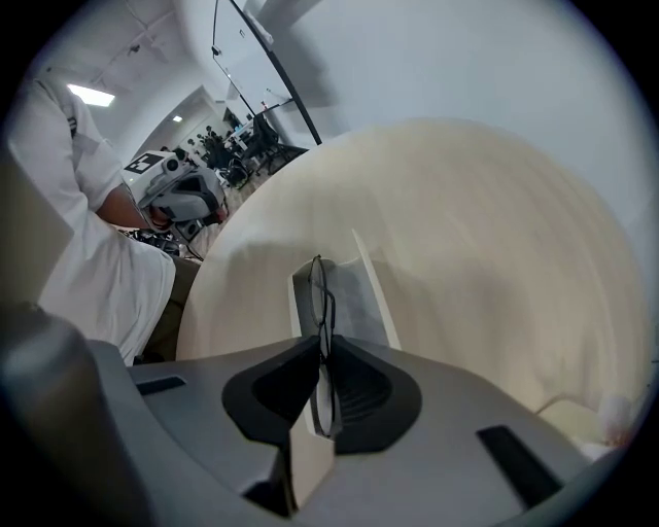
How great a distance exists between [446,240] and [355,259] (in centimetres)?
9.2

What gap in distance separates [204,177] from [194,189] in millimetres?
24

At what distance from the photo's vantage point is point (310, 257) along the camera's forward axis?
0.613 ft

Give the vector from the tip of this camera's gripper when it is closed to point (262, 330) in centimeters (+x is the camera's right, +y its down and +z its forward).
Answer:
(-7.8, 3.1, 6.4)

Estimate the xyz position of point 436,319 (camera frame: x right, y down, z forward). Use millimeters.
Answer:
(83, 46, 106)

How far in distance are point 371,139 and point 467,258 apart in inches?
11.56

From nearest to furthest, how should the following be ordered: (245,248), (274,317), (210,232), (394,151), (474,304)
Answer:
(474,304) < (274,317) < (394,151) < (245,248) < (210,232)

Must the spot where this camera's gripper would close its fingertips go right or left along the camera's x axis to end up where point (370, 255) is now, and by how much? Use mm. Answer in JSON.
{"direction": "right", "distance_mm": 46}

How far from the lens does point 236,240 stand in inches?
11.49

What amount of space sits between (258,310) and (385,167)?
27.2 cm

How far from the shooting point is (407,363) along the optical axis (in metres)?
0.073

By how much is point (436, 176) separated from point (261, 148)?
259.8 centimetres

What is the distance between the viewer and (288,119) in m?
1.468

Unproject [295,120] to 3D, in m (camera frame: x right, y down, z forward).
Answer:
(-0.425, -1.622, 1.406)

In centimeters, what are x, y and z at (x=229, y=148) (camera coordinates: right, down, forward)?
(-178.4, -196.2, 205.7)

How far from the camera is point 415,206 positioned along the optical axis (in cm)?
15.9

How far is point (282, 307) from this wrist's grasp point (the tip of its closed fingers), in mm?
83

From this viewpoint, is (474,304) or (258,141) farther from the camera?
(258,141)

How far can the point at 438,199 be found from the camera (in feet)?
0.497

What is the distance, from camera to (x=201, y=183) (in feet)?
0.521

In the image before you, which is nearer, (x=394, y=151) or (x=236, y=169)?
(x=394, y=151)

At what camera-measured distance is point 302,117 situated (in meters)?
1.282

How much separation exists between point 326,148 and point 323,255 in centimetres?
28.9

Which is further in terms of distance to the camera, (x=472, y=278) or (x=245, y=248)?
(x=245, y=248)

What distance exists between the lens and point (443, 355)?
92mm

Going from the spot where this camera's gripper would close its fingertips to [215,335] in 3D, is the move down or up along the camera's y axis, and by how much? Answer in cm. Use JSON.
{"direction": "down", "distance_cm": 6.8}

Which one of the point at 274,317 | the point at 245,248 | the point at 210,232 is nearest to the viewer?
the point at 274,317
